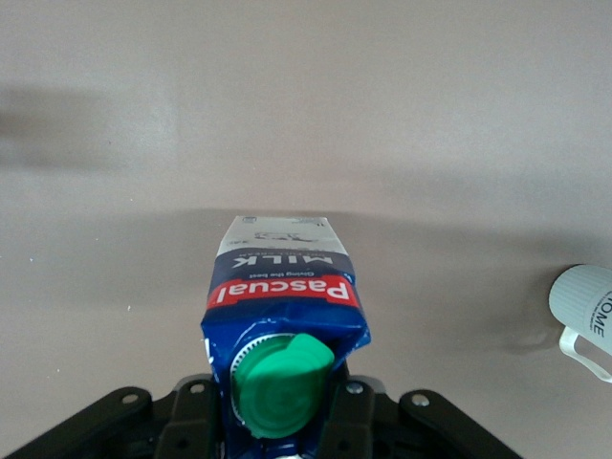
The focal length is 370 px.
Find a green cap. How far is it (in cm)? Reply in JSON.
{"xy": [279, 378], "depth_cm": 11.7}
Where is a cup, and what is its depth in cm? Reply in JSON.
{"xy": [580, 292], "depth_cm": 38.8}
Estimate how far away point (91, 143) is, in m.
0.361
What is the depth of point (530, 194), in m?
0.403
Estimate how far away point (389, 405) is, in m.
0.115
